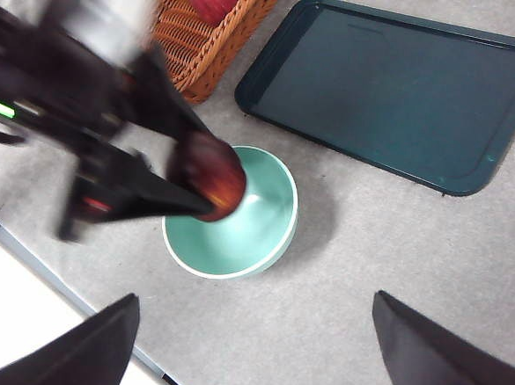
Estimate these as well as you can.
Considering only straight-line distance, is the black tray seen at (x=422, y=98) more than 70 cm from the gripper's fingertips?
(a) No (b) Yes
(a) No

In the photo, does the black tray seen at (x=422, y=98) lie right or left of the basket seen at (x=205, y=66)?
(a) left (b) right
(b) right

Relative position in the image: is the black tray seen at (x=422, y=98) right or left of the teal bowl seen at (x=240, y=245)?
(a) right (b) left
(a) right

Does 20 cm of forward motion overshoot the basket seen at (x=205, y=66), in terms of where the gripper's fingertips end up?
(a) Yes (b) No
(b) No

